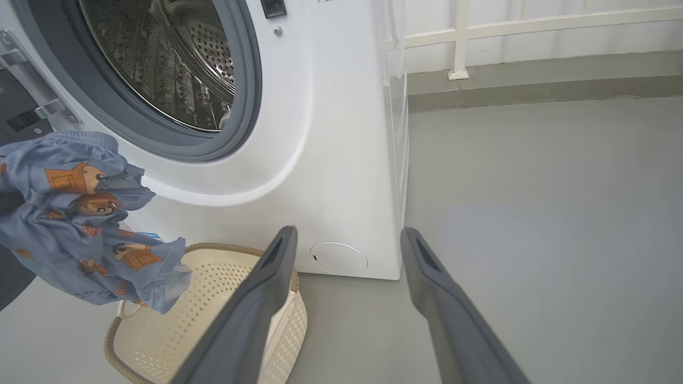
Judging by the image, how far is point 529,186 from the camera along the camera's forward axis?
23.28 inches

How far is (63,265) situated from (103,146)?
0.12 meters

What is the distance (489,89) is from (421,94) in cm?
21.6

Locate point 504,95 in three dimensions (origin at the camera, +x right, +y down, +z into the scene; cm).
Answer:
(53.5, -30.9, 84.2)

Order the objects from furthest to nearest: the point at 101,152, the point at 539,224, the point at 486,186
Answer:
the point at 486,186
the point at 539,224
the point at 101,152

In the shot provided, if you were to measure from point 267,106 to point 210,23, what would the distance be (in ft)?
1.48

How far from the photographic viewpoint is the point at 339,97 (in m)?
0.26

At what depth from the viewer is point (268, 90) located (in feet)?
0.96

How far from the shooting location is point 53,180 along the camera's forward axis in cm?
21.0

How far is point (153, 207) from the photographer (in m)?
0.47

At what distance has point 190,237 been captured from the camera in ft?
1.70

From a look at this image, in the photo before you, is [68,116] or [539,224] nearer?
[68,116]

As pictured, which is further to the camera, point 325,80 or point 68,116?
point 68,116

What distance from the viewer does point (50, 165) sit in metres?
0.22

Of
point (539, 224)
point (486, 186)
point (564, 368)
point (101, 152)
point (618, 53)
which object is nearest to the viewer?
point (101, 152)

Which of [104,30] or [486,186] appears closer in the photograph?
[104,30]

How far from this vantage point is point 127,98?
16.28 inches

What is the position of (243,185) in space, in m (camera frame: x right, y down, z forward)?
(-0.151, -0.006, 0.403)

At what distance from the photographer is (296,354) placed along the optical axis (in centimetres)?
40.5

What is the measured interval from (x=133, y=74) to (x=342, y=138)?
0.51m

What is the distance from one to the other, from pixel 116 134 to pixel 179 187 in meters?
0.12

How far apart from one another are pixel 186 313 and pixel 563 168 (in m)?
0.89

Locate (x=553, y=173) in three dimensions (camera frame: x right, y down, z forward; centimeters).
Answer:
(50.1, -3.7, 60.3)
